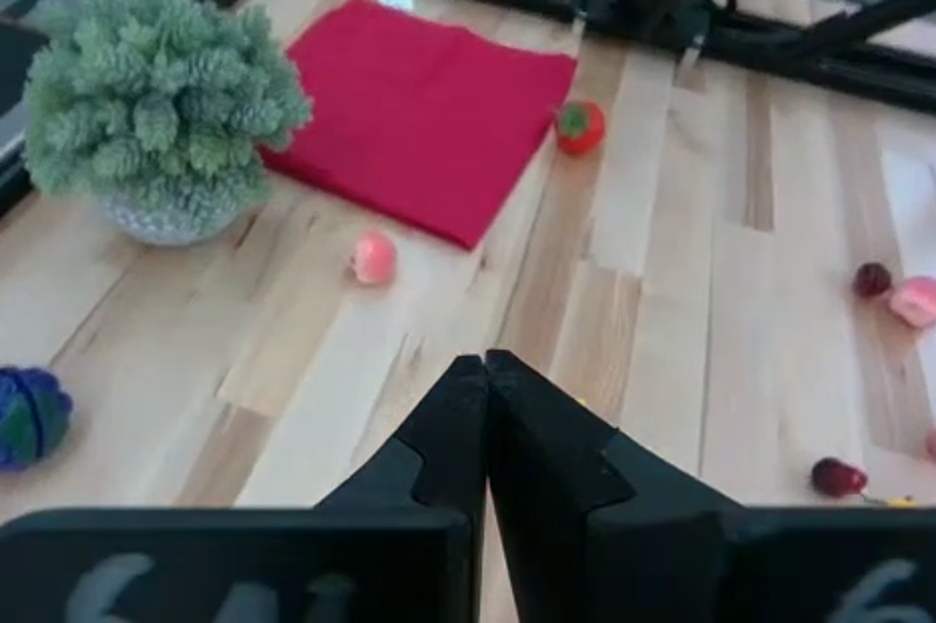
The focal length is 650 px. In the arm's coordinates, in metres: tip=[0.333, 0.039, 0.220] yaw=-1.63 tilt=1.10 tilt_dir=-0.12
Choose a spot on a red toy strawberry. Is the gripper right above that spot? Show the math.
Red toy strawberry: pixel (581, 119)
Spot straight below the gripper: below the picture
Error right in the picture ≈ 0.132 m
Error up in the picture ≈ 0.355 m
Picture right, in the arm's axes = (cos(yaw), sin(yaw)) = (cos(-1.63), sin(-1.63)) = (-0.059, -0.998)
Picture up, in the arm's axes = (-sin(yaw), cos(yaw)) = (0.998, -0.059)
Move = error right · picture right + error up · picture up = 0.132 · (-0.059, -0.998) + 0.355 · (0.998, -0.059) = (0.347, -0.153) m
Target = tip + move = (0.333, 0.039) + (0.347, -0.153) = (0.680, -0.114) m
Length of the move = √(0.347² + (-0.153)²) = 0.379 m
Lined up (within 0.02 m)? 0.379 ≥ 0.02, so no
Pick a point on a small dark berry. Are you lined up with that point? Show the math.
Small dark berry: pixel (870, 284)
Spot straight below the gripper: below the picture
Error right in the picture ≈ 0.314 m
Error up in the picture ≈ 0.223 m
Picture right, in the arm's axes = (cos(yaw), sin(yaw)) = (cos(-1.63), sin(-1.63)) = (-0.059, -0.998)
Picture up, in the arm's axes = (-sin(yaw), cos(yaw)) = (0.998, -0.059)
Move = error right · picture right + error up · picture up = 0.314 · (-0.059, -0.998) + 0.223 · (0.998, -0.059) = (0.204, -0.327) m
Target = tip + move = (0.333, 0.039) + (0.204, -0.327) = (0.537, -0.288) m
Length of the move = √(0.204² + (-0.327)²) = 0.385 m
Lined up (within 0.02 m)? 0.385 ≥ 0.02, so no
